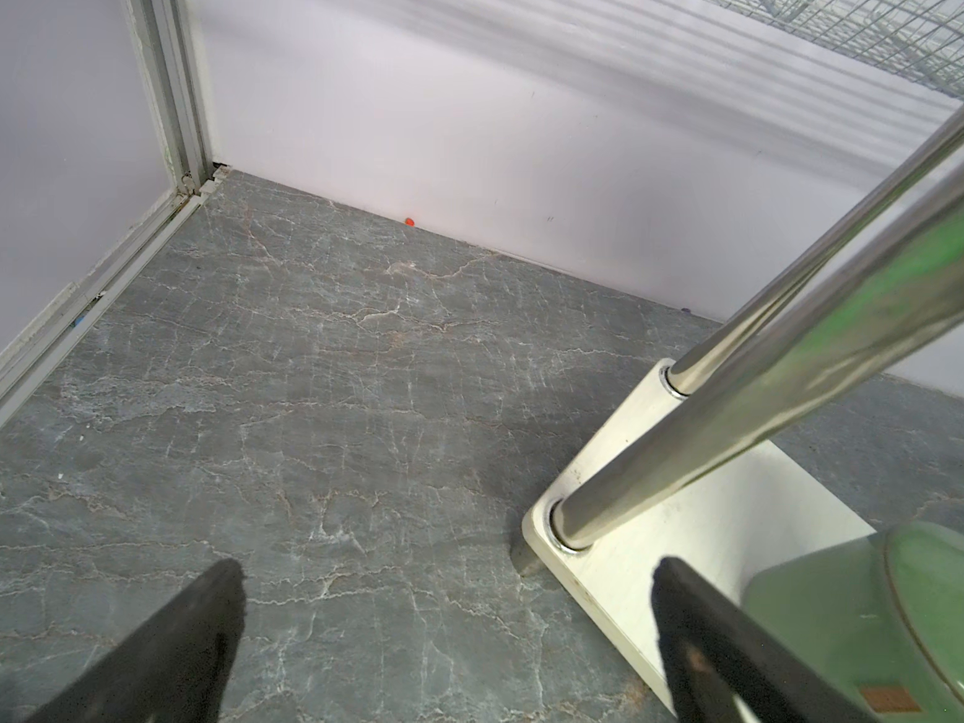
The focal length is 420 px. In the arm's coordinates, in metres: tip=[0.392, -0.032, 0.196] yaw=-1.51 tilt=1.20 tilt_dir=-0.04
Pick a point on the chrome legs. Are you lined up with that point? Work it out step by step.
Chrome legs: at (740, 433)
Going straight down, the gripper lands at: (357, 670)
Gap right in the picture: about 0.100 m
Gap up in the picture: about 0.045 m
Picture right, in the arm's axes = (cos(yaw), sin(yaw)) = (cos(-1.51), sin(-1.51)) = (0.061, -0.998)
Picture up, in the arm's axes = (-sin(yaw), cos(yaw)) = (0.998, 0.061)
Move = gap right * picture right + gap up * picture up = 0.100 * (0.061, -0.998) + 0.045 * (0.998, 0.061) = (0.051, -0.097) m
New position = tip + move = (0.392, -0.032) + (0.051, -0.097) = (0.443, -0.129) m
Distance to move = sqrt(0.051^2 + (-0.097)^2) = 0.110 m
Lined up (within 0.02 m)? 0.110 >= 0.02, so no
